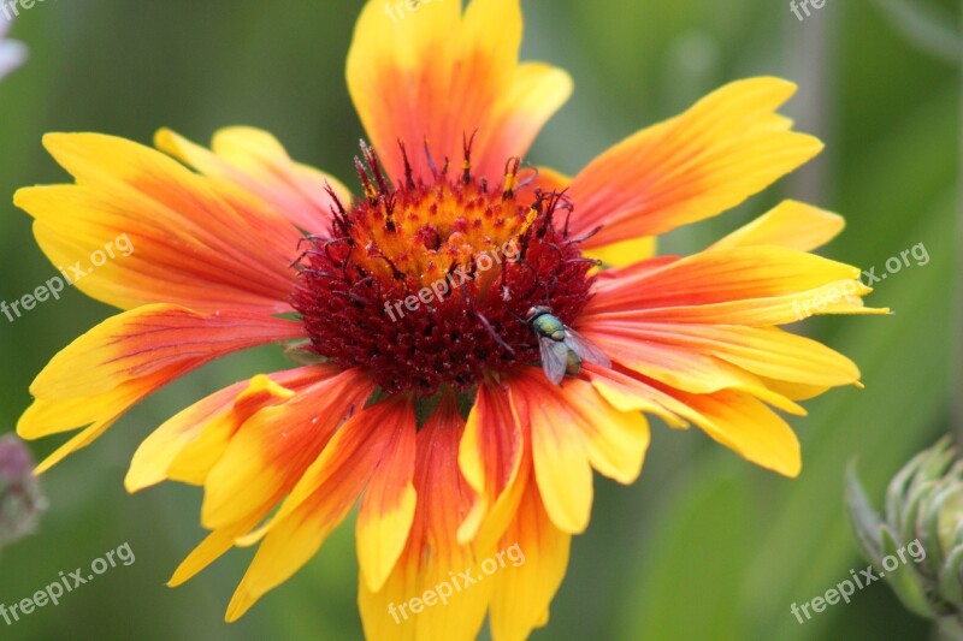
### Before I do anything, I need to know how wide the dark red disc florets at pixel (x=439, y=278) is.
I'd estimate 24 millimetres.

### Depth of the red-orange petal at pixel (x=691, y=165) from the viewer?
Maybe 164 millimetres.

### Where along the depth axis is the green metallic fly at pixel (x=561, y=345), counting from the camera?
Looks like 147 millimetres.

